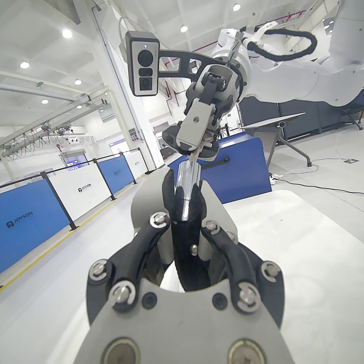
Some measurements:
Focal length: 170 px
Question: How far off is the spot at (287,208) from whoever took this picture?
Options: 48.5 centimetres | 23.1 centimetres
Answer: 48.5 centimetres

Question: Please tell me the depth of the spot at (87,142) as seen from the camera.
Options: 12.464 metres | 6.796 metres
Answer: 6.796 metres

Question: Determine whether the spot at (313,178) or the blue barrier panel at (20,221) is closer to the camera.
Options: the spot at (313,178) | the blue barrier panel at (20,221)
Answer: the spot at (313,178)

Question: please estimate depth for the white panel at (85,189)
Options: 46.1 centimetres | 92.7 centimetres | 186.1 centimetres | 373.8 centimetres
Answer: 373.8 centimetres

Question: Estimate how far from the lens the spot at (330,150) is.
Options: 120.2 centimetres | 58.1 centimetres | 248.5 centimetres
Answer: 248.5 centimetres

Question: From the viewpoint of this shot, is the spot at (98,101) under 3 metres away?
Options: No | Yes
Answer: No

